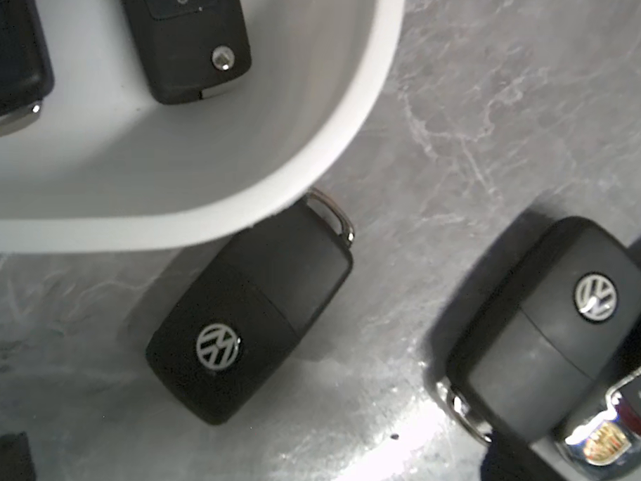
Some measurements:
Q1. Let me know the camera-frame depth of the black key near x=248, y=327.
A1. 136 millimeters

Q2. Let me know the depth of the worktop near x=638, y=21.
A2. 172 millimeters

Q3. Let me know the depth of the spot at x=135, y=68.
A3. 141 millimeters

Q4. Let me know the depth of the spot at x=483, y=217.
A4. 163 millimeters

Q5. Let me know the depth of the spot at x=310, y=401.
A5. 155 millimeters

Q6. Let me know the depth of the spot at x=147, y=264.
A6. 146 millimeters

